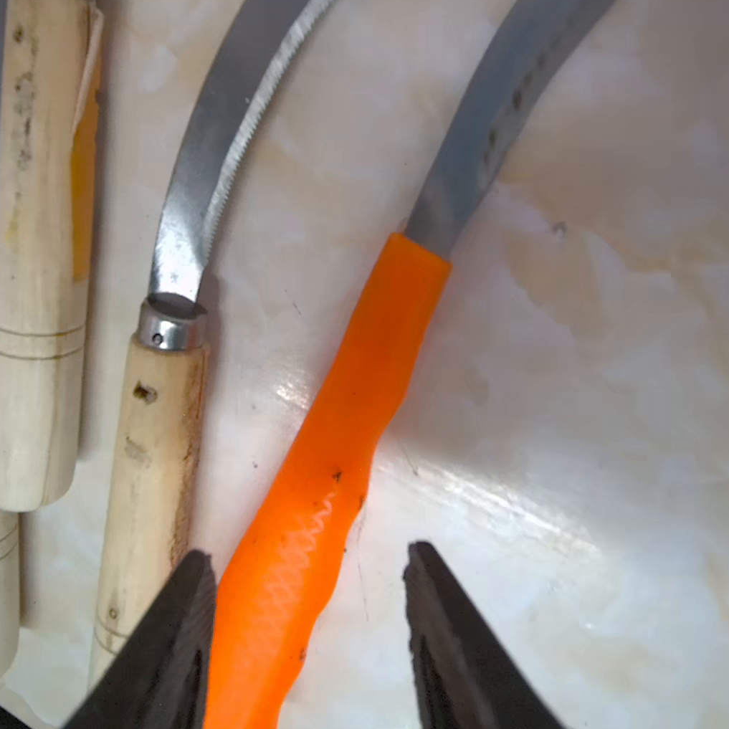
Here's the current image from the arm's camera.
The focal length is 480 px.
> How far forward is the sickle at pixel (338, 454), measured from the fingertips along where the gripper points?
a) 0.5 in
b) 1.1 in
b
